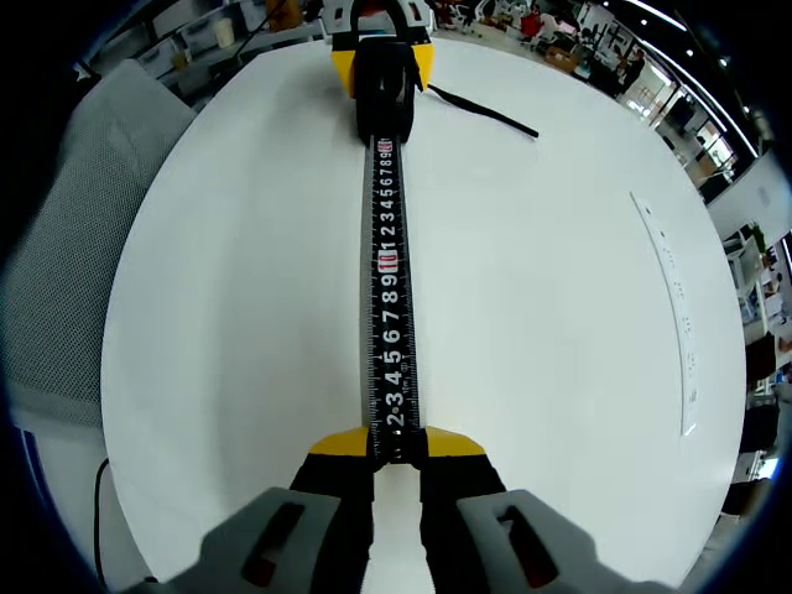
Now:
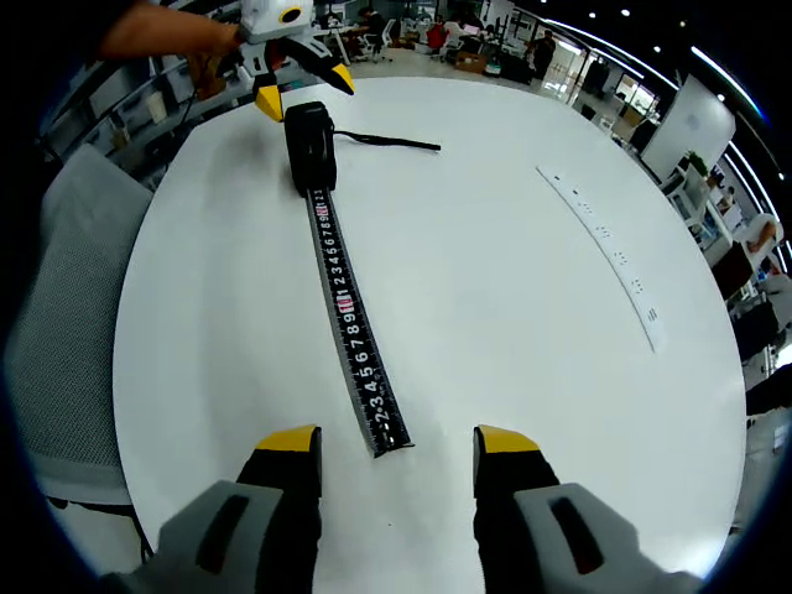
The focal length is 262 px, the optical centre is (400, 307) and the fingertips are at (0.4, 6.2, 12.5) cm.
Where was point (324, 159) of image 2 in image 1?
[400, 102]
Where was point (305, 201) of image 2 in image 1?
[365, 149]
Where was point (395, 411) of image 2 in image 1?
[414, 418]
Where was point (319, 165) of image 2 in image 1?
[393, 110]
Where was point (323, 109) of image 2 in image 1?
[409, 46]
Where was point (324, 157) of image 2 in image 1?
[400, 100]
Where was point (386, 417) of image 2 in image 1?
[401, 422]
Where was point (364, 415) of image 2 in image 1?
[373, 412]
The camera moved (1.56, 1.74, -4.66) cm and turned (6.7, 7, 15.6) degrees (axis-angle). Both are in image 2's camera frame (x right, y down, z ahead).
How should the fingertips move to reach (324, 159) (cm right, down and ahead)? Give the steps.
Match in image 1: (400, 102)
Lens distortion: too large to triangulate
Estimated depth ~ 21.0 cm
Right of the camera ~ -7.1 cm
Down from the camera ~ -13.9 cm
Offset = (right, down, depth) - fingertips = (-7.1, -13.9, 21.0) - (0.4, 6.2, 12.5) = (-7.5, -20.1, 8.5) cm
If I closed now, would that point be between the fingertips? no
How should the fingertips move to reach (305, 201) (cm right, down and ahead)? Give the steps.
Match in image 1: (365, 149)
Lens distortion: too large to triangulate
Estimated depth ~ 23.4 cm
Right of the camera ~ -9.5 cm
Down from the camera ~ -10.6 cm
Offset = (right, down, depth) - fingertips = (-9.5, -10.6, 23.4) - (0.4, 6.2, 12.5) = (-9.9, -16.8, 10.9) cm
If I closed now, would that point be between the fingertips? no
